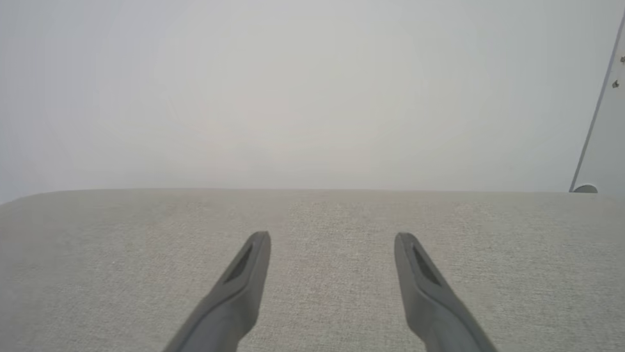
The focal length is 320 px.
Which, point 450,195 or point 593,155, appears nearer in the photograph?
point 450,195

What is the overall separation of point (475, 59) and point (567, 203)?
238mm

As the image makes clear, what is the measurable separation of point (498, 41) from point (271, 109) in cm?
35.9

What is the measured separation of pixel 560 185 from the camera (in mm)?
497

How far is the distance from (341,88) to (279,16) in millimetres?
140

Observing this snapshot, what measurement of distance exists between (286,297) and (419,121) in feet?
1.22

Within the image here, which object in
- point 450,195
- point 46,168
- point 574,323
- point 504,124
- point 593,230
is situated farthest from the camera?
point 46,168

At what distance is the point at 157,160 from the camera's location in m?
0.65

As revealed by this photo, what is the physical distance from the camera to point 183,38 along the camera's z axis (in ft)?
1.73

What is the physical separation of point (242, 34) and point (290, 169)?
238 millimetres

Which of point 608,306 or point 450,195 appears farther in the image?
point 450,195

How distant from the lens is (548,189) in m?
0.50

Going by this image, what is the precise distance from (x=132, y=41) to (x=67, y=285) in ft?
1.39

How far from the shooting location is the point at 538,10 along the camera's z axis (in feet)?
1.33

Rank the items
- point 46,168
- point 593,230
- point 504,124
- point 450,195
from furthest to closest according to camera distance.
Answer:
point 46,168, point 504,124, point 450,195, point 593,230

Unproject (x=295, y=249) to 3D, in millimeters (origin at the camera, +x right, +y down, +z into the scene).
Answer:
(-16, 69, 290)

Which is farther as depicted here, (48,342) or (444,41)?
(444,41)

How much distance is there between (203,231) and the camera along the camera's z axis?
1.119ft

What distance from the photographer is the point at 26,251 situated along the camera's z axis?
361 millimetres

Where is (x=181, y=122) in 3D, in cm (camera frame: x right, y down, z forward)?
(-24.1, -9.8, 59.7)

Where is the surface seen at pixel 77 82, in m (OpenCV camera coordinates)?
(-0.440, -0.174, 0.606)

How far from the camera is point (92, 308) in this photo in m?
0.26

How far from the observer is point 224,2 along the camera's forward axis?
1.614 feet
